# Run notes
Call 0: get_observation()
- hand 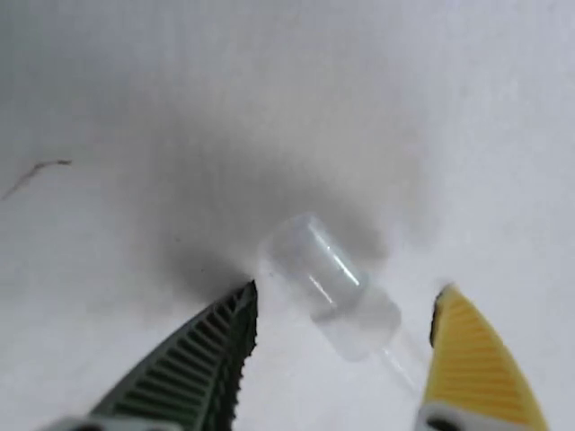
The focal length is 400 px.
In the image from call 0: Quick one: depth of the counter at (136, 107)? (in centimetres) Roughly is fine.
Around 11 cm.
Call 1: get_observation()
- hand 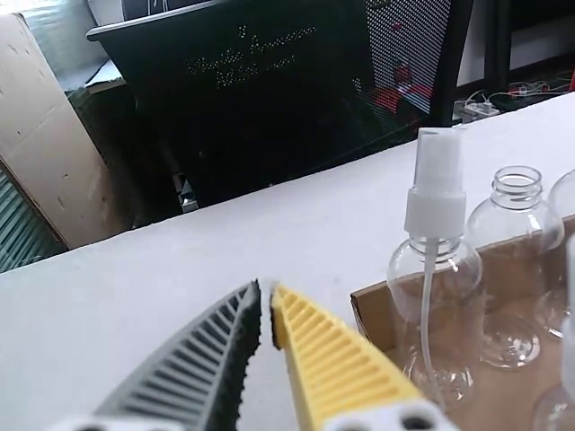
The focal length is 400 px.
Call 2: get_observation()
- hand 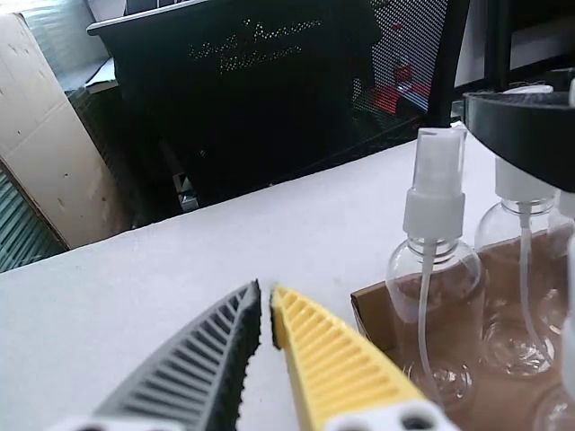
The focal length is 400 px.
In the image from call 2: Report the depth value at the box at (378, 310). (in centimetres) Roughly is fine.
Looks like 24 cm.
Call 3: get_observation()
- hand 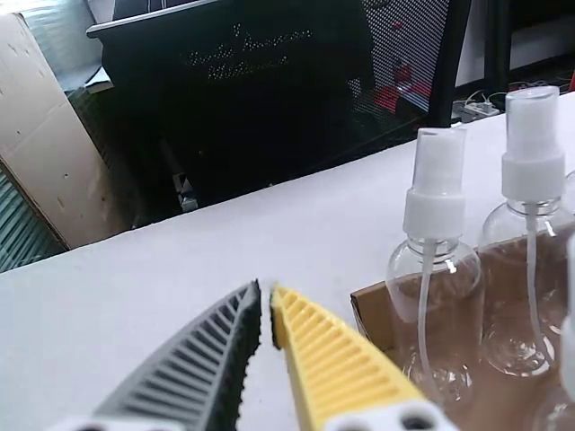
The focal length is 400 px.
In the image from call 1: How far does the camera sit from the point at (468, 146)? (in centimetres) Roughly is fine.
Maybe 44 cm.
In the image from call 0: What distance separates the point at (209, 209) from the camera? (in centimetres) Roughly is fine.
12 cm or so.
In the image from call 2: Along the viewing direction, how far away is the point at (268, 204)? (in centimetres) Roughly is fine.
44 cm, roughly.
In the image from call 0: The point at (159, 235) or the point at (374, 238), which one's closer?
It's the point at (159, 235).
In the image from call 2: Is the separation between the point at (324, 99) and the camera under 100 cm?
Yes.
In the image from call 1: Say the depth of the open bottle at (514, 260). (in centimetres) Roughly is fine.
It's roughly 19 cm from the lens.
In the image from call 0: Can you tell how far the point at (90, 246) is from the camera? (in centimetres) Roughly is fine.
Close to 12 cm.
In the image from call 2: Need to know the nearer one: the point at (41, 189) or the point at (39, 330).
Closer: the point at (39, 330)
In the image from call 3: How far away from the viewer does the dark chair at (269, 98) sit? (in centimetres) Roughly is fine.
Its depth is about 60 cm.
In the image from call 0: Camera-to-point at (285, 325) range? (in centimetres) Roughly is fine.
Around 14 cm.
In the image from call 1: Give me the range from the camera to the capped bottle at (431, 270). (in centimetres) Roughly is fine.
Roughly 17 cm.
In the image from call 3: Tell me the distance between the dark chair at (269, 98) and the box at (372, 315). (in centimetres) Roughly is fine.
Around 44 cm, point to point.
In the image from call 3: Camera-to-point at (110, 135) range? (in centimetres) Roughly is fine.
Somewhere near 154 cm.
